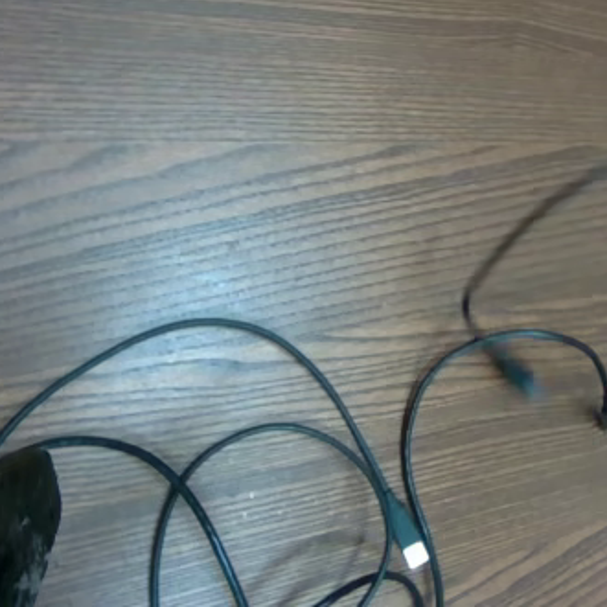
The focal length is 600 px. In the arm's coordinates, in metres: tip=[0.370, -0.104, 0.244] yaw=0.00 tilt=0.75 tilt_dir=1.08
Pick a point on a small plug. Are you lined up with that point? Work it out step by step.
Small plug: at (403, 530)
Spot straight below the gripper: (164, 416)
Gap right in the picture: about 0.144 m
Gap up in the picture: about -0.069 m
Picture right, in the arm's axes = (cos(yaw), sin(yaw)) = (cos(0.00), sin(0.00)) = (1.000, 0.000)
Picture up, in the arm's axes = (-sin(yaw), cos(yaw)) = (0.000, 1.000)
Move = gap right * picture right + gap up * picture up = 0.144 * (1.000, 0.000) + (-0.069) * (0.000, 1.000) = (0.144, -0.069) m
Target = tip + move = (0.370, -0.104) + (0.144, -0.069) = (0.514, -0.173) m
Length of the move = sqrt(0.144^2 + (-0.069)^2) = 0.160 m
Lined up (within 0.02 m)? 0.160 >= 0.02, so no
